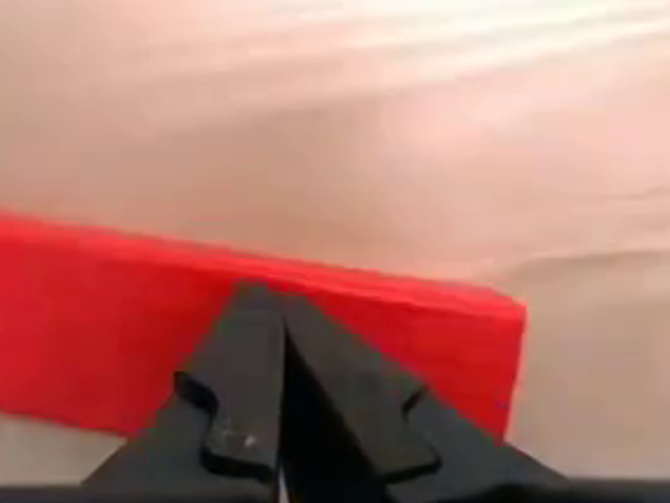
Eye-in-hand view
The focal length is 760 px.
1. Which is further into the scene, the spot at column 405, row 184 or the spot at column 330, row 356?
spot at column 405, row 184
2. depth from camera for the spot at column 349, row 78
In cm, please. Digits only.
11.6
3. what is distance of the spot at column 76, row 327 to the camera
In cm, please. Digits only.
10.8
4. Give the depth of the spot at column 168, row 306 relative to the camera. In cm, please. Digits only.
10.9
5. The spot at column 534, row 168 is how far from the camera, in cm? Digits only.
12.0
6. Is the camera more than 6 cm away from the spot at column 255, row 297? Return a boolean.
True
